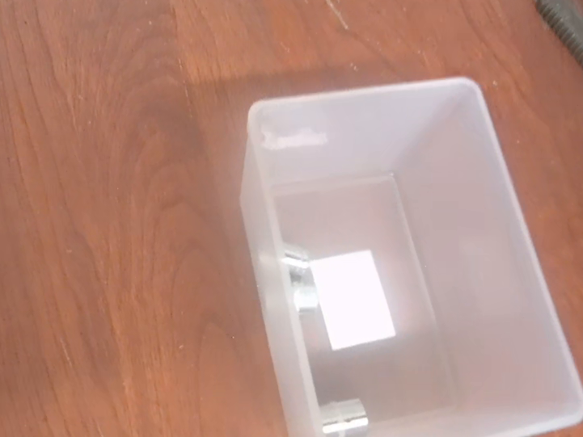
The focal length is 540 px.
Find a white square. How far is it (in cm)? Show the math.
Position in the image: (352, 300)
Endpoints: (341, 254), (363, 343)
Span in pixels = √((363 - 341)² + (343 - 254)²) = 92 px
Physical span ≈ 4.6 cm
Depth = focal length × physical span / span in pixels = 540 × 4.6 / 92 = 27.0 cm
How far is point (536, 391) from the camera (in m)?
0.23
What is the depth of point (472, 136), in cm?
24.9
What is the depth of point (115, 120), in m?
0.30
